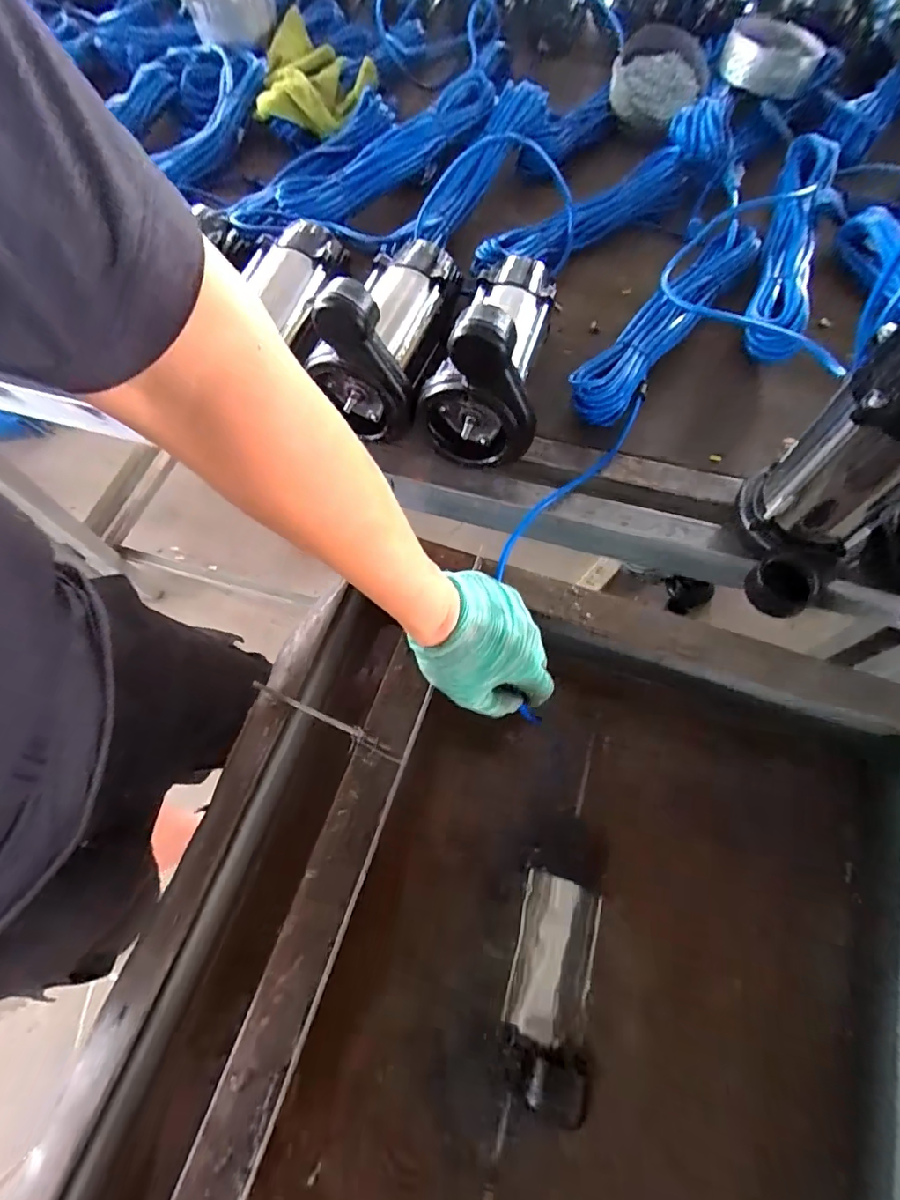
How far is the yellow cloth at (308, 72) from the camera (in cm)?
84.0
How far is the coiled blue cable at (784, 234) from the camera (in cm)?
66.3
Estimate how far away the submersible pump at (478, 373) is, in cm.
55.1
